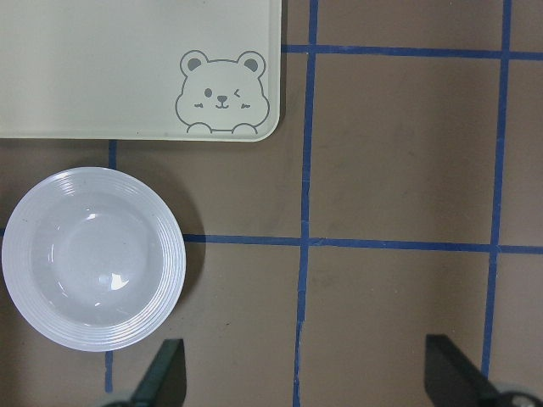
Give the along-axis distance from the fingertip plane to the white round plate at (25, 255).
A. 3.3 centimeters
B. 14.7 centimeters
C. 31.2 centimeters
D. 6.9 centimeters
C. 31.2 centimeters
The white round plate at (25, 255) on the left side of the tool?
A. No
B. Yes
B. Yes
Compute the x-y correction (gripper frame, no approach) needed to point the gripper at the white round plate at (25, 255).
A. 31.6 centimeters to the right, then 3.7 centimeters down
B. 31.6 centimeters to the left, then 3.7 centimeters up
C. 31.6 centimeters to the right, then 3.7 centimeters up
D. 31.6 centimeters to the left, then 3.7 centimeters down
D. 31.6 centimeters to the left, then 3.7 centimeters down
